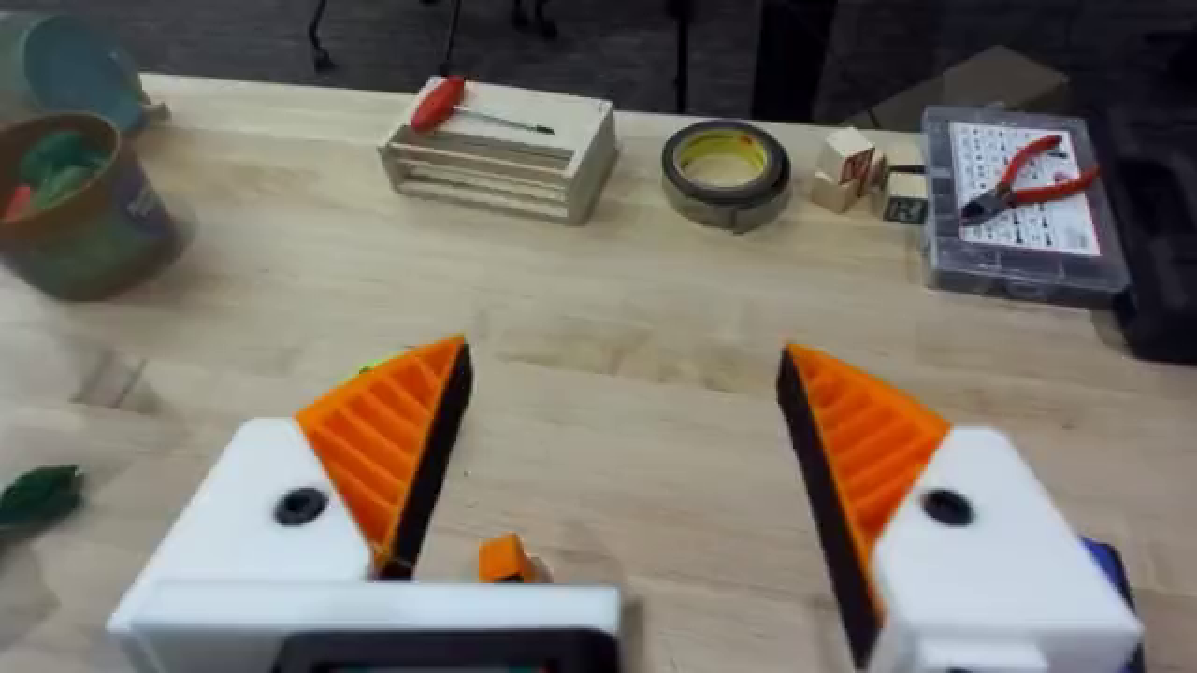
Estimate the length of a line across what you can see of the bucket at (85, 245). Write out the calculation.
Physical size ≈ 15.2 cm
Opposite edges: (90, 114), (90, 298)
Apparent size = 298 − 114 = 184 px
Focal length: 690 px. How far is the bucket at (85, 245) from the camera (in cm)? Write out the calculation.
Depth = focal length × physical size / apparent size = 690 × 15.2 / 184 = 57.0 cm
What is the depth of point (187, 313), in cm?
55.9
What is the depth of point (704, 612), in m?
0.397
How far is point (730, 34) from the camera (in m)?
2.381
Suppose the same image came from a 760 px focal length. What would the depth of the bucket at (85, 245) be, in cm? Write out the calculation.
Depth = focal length × physical size / apparent size = 760 × 15.2 / 184 = 62.8 cm
